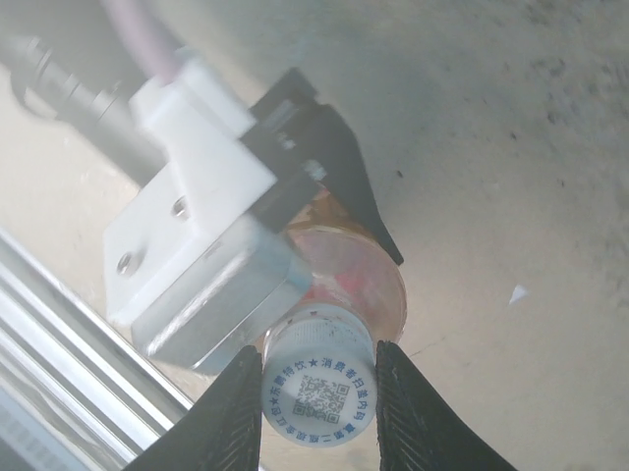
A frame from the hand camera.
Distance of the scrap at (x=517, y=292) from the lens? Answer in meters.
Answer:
About 0.266 m.
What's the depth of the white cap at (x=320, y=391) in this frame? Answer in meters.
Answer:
About 0.090 m.
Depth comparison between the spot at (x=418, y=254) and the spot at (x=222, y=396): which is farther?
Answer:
The spot at (x=418, y=254).
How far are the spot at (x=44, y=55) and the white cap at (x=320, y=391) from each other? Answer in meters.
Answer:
About 0.136 m.
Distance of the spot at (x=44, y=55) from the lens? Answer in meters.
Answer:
About 0.126 m.
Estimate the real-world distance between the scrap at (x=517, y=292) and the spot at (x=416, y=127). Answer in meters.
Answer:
About 0.134 m.
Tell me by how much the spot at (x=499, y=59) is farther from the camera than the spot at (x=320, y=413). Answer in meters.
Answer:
About 0.157 m.
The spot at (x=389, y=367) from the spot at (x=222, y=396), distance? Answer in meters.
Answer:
About 0.033 m.
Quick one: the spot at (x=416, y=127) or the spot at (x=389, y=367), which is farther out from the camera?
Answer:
The spot at (x=416, y=127).
